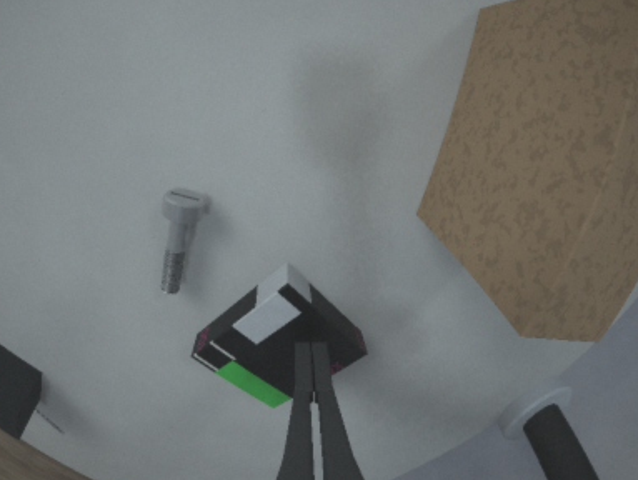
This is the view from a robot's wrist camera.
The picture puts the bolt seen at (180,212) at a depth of 122 millimeters.
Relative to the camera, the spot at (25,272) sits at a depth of 143 millimeters.
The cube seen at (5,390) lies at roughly 143 millimeters from the camera.
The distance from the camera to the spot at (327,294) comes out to 171 millimeters.
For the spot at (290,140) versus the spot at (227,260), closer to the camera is the spot at (290,140).
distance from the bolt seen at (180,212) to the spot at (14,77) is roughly 123 millimeters
